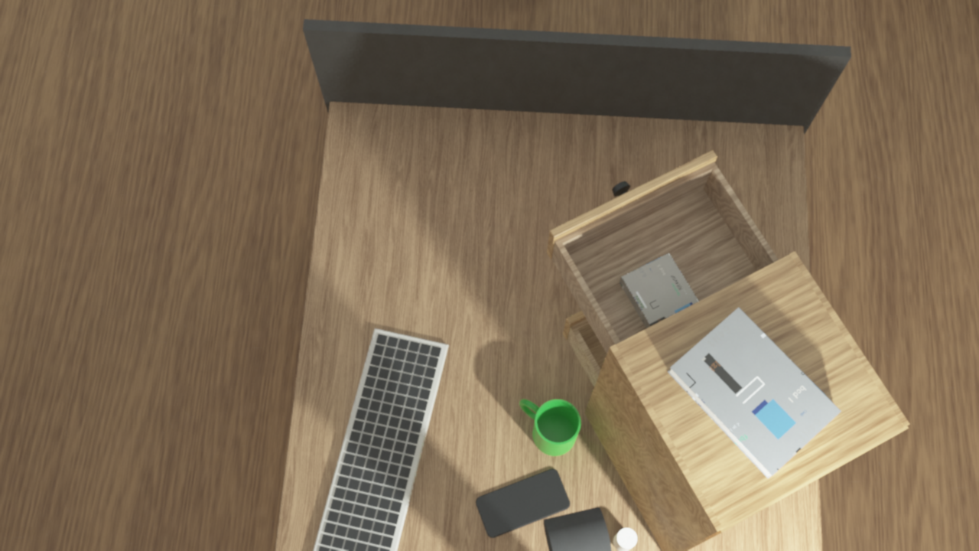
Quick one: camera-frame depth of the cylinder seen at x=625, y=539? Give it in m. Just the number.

1.7

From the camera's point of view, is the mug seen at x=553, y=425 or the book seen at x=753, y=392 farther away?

mug

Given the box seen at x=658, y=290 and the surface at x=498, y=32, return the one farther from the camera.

surface at x=498, y=32

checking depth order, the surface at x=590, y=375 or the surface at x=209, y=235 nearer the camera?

surface at x=590, y=375

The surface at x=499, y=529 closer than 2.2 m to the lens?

Yep.

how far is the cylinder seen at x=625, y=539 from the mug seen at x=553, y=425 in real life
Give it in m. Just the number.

0.2

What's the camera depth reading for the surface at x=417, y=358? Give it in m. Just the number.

1.8

